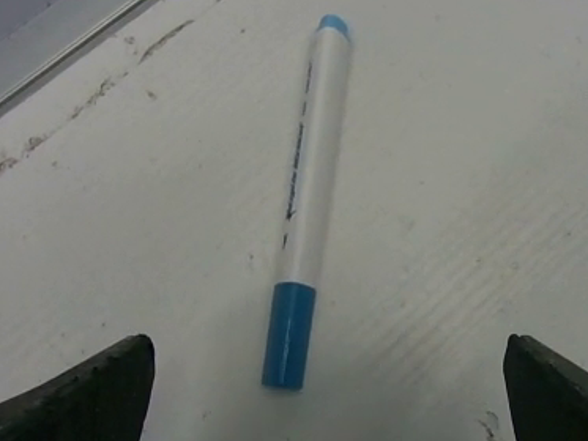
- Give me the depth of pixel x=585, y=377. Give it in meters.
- Pixel x=585, y=377 sits about 0.111 meters away.
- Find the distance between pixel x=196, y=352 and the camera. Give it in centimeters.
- Around 18.7 centimeters.
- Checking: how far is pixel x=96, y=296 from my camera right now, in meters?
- Roughly 0.196 meters.
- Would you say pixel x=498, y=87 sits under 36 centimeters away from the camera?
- yes
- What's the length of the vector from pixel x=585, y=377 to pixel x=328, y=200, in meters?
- Around 0.103 meters, point to point.
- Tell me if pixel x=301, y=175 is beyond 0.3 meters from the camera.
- no
